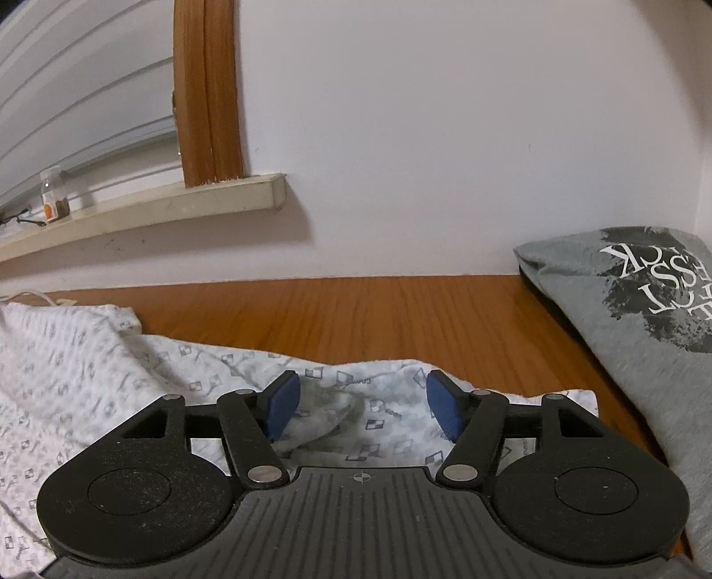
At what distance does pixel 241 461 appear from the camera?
0.200ft

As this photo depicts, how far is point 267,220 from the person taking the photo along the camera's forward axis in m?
0.325

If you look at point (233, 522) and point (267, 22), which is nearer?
point (233, 522)

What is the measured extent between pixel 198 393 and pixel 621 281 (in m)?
0.321

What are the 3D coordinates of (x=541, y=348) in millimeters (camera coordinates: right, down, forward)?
(137, 37, 230)

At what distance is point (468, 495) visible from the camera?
0.168 ft

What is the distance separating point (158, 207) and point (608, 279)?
427 mm

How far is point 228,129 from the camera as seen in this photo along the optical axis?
271mm

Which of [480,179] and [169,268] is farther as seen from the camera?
[169,268]

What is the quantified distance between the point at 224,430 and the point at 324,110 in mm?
286

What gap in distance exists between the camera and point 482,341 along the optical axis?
0.804 feet

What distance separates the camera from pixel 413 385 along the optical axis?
14.5cm

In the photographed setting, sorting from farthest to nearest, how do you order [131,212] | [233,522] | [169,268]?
[169,268], [131,212], [233,522]

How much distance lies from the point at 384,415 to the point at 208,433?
0.265 ft

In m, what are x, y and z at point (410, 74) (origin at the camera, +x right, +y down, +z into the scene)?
(0.042, -0.207, 0.252)

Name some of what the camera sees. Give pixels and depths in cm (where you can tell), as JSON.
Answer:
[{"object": "wooden orange-brown counter", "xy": [401, 312], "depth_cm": 28.6}, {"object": "white patterned cotton garment", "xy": [80, 365]}]

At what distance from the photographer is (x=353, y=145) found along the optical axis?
0.287m

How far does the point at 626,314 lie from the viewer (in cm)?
18.5
